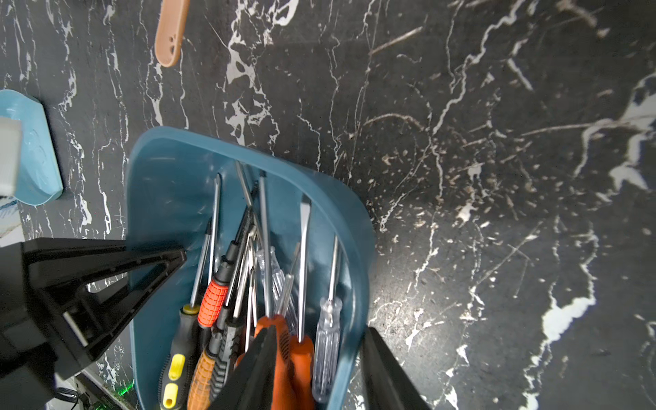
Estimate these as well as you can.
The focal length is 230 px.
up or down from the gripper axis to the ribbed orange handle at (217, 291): down
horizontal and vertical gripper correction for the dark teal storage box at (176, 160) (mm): left by 96, up by 46
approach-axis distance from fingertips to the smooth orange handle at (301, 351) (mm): 34
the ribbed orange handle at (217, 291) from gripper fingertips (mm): 109
